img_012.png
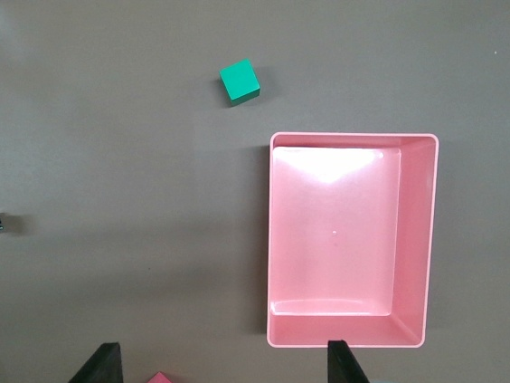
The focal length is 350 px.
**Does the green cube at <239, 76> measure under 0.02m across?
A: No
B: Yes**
A

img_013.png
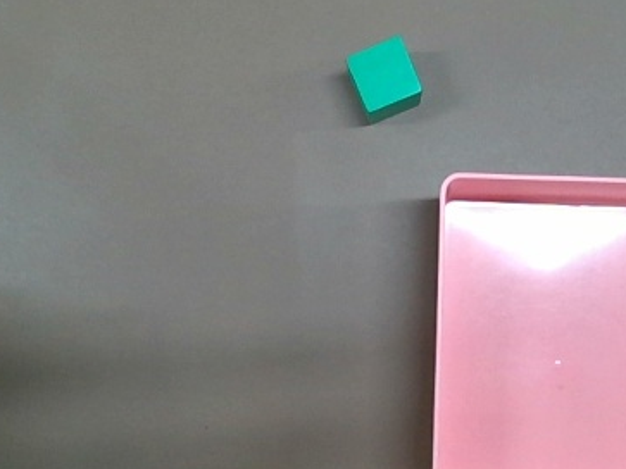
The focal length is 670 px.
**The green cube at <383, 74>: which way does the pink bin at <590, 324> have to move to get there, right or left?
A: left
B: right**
A

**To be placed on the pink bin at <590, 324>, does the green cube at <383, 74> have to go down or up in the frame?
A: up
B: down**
B

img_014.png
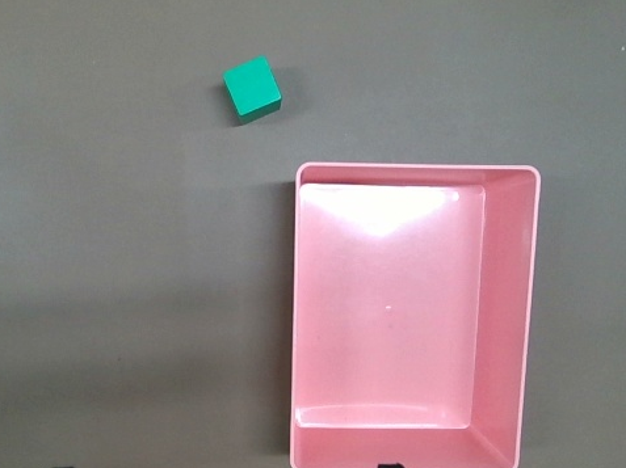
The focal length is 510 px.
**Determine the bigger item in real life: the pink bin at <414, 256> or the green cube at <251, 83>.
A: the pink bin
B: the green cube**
A

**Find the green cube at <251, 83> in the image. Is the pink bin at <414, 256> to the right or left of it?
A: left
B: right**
B

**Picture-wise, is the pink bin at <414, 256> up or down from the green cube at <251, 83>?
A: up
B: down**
B

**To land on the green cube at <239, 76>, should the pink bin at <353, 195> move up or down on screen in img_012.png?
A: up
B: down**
A

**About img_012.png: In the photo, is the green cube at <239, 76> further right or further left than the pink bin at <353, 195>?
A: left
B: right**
A

